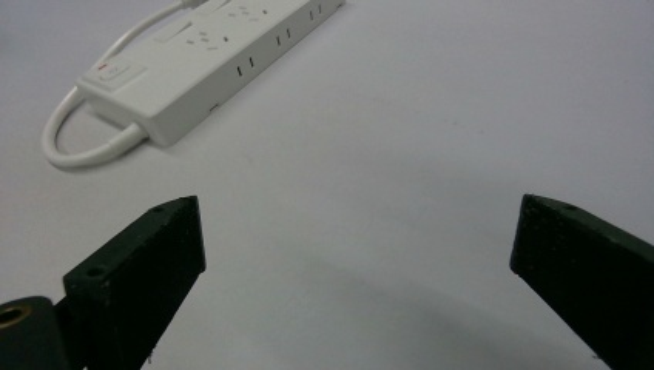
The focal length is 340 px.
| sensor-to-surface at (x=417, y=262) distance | 5.5 inches |
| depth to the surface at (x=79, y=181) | 7.6 inches |
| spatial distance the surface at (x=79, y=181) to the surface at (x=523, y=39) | 12.0 inches |
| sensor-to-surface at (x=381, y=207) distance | 6.3 inches |
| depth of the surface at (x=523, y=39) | 9.4 inches |
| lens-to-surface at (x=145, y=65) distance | 8.7 inches |
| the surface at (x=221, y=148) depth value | 7.8 inches |
